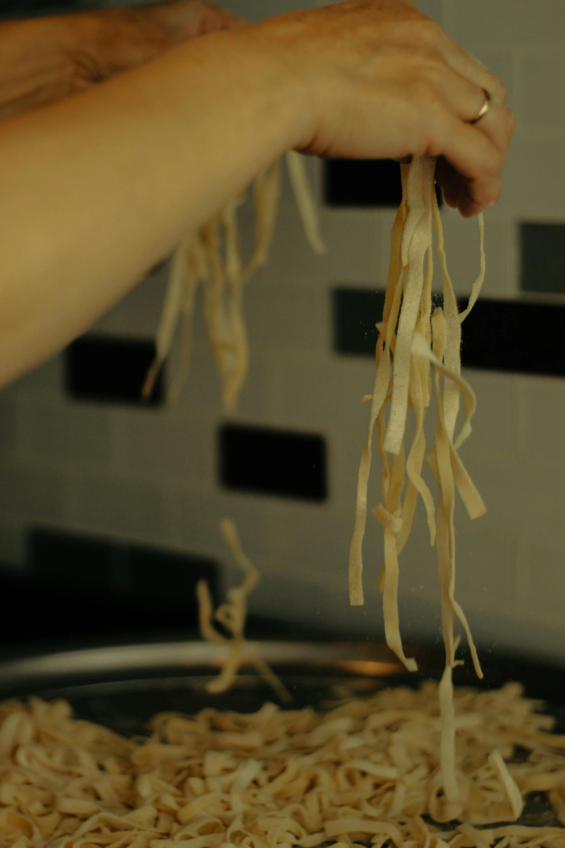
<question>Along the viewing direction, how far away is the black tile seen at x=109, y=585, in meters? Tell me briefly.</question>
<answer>From the lens, the black tile seen at x=109, y=585 is about 1.618 m away.</answer>
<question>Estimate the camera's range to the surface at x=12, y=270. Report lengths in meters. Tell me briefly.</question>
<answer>The camera is separated from the surface at x=12, y=270 by 0.688 m.</answer>
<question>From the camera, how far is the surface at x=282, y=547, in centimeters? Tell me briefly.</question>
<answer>The surface at x=282, y=547 sits 143.3 cm from the camera.</answer>
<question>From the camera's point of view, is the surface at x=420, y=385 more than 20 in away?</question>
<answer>yes</answer>
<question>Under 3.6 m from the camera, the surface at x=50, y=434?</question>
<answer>yes</answer>
